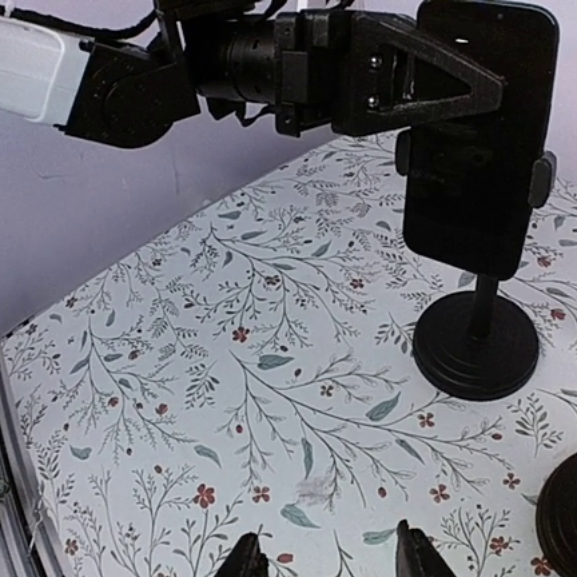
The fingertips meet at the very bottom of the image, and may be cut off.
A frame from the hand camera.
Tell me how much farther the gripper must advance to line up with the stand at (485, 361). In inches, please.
Roughly 9.7 in ahead of the tips.
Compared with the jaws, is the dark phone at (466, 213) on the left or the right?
The dark phone at (466, 213)? right.
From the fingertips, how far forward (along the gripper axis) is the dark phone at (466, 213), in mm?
The dark phone at (466, 213) is 170 mm ahead.
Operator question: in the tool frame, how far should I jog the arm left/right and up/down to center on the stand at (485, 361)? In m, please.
Aligning the claw with the stand at (485, 361) in the gripper's own frame takes 0.132 m to the right and 0.097 m down.
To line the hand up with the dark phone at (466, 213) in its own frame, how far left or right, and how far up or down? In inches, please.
Shift 3.0 in to the right and 1.6 in up.
